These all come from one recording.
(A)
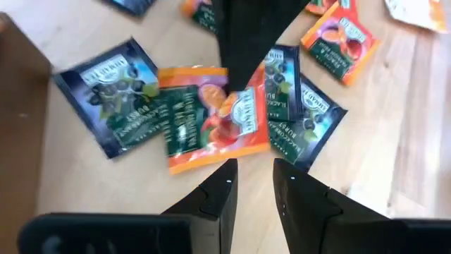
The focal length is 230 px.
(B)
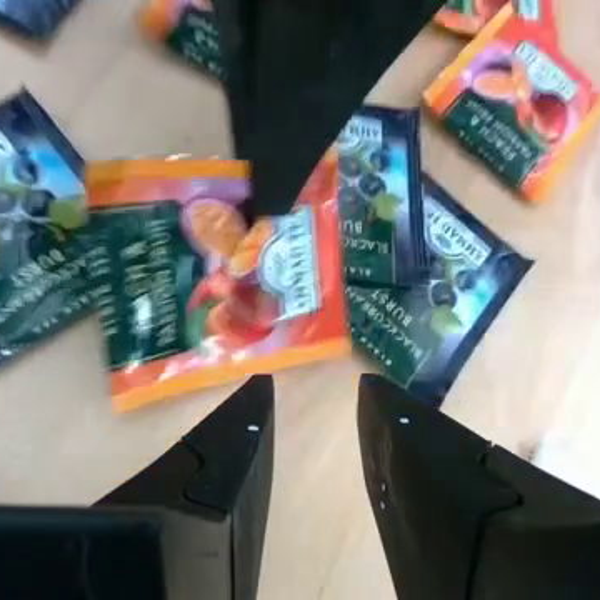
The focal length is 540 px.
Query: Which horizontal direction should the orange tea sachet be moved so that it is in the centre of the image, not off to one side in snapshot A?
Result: left
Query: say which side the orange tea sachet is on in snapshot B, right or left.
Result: right
